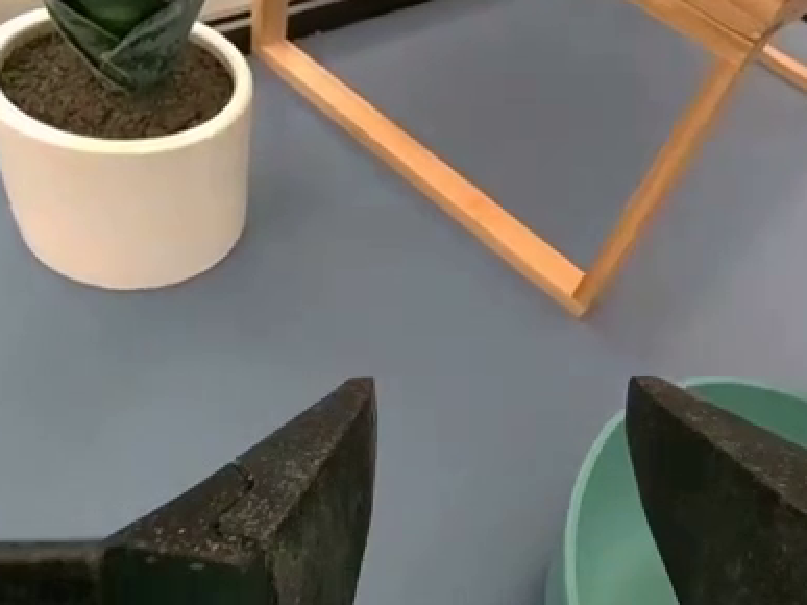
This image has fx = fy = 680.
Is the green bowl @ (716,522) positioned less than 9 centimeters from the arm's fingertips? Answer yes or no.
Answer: Yes
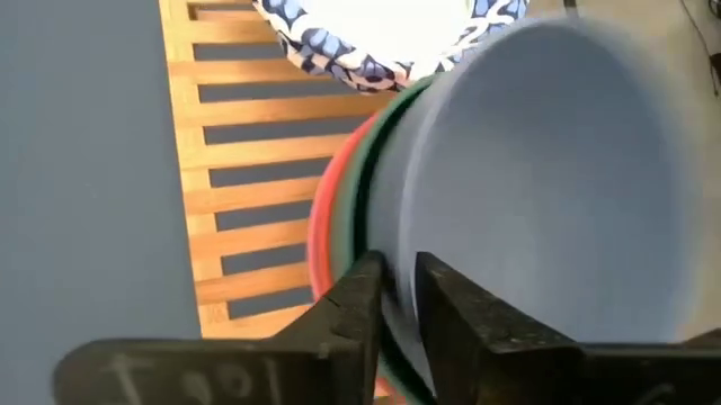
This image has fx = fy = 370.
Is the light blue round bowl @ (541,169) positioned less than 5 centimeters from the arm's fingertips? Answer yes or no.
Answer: No
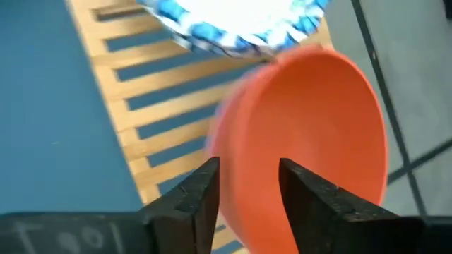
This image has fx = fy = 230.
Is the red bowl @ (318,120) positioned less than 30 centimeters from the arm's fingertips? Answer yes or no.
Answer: Yes
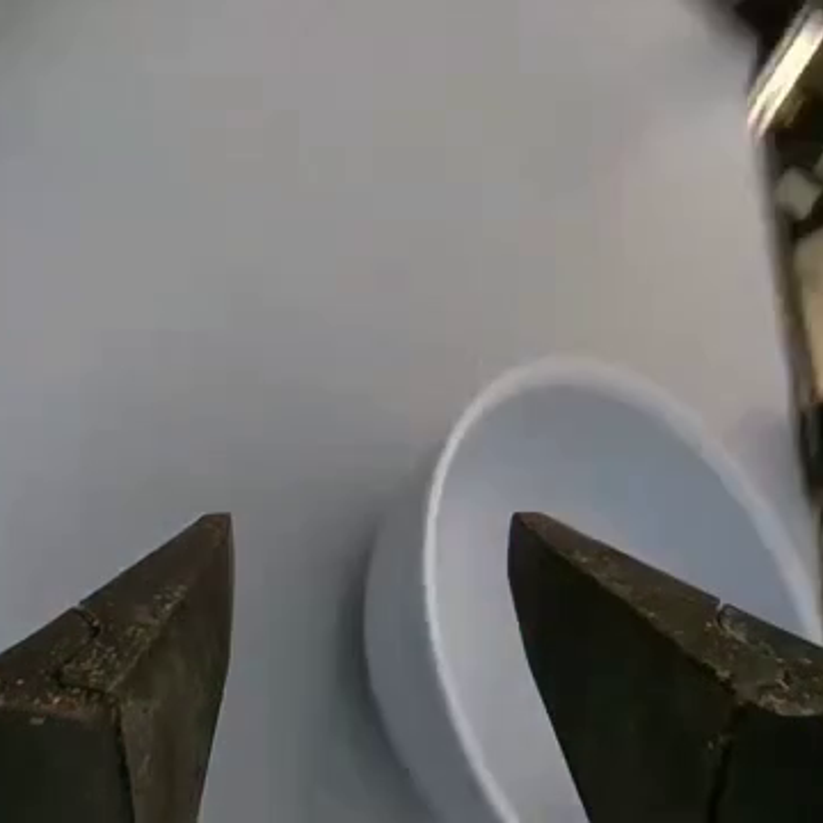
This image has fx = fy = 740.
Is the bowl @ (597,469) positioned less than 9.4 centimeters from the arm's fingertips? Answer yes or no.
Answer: No
